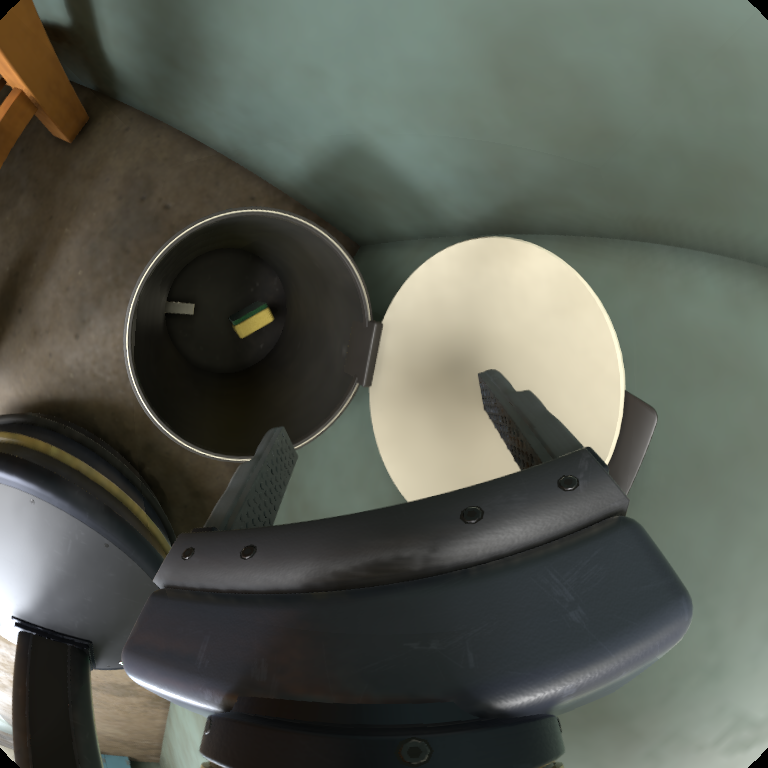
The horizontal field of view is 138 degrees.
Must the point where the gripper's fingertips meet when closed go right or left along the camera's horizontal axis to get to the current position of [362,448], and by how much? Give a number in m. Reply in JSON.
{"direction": "left", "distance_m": 0.027}

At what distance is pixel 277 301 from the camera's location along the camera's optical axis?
57.1 centimetres

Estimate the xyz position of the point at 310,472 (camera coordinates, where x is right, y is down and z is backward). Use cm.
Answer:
(-11.3, 13.6, -46.7)

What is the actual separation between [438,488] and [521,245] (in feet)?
0.674

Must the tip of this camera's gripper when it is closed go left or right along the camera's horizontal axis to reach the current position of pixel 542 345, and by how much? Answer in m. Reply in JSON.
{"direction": "right", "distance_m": 0.105}

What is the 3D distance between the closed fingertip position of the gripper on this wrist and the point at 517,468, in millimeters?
113

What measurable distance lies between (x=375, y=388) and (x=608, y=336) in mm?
230

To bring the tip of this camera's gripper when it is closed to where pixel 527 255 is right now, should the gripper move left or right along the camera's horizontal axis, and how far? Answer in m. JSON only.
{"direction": "right", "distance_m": 0.102}

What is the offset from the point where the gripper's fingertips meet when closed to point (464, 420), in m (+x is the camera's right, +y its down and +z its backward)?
(0.064, 0.012, -0.087)

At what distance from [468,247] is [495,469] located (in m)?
0.175

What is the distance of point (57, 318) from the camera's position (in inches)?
13.91

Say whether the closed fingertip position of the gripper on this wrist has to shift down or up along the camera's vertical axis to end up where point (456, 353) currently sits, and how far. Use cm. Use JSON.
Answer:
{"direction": "up", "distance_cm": 4.1}

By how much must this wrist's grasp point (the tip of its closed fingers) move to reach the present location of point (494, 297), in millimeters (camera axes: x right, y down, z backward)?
(82, -81, -65)

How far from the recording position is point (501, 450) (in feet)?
0.704

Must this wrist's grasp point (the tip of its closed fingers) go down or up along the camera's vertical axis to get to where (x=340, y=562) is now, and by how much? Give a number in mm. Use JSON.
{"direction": "down", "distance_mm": 18}

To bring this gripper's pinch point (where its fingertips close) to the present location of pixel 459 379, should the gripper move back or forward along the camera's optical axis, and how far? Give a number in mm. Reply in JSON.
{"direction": "forward", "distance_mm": 92}

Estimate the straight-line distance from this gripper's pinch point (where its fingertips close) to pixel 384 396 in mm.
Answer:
166

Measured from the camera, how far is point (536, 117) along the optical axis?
6.45 inches

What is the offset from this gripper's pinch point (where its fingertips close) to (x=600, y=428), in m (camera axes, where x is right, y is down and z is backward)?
(0.130, 0.010, -0.003)

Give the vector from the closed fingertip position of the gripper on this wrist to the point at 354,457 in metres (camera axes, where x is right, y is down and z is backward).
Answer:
(-0.037, 0.079, -0.250)
